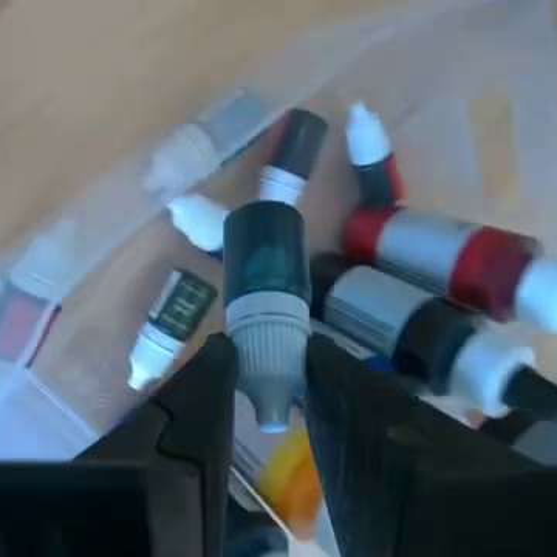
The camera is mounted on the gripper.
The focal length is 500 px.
The white cap near [556, 276] should sit in the middle of the final image. Trimming is not allowed, only adding canvas: which side, left or right?
Right.
From the wrist camera's view, on which side of the gripper, left or right, could another object sit without sharing the white cap near [556, 276]'s side?
Left.
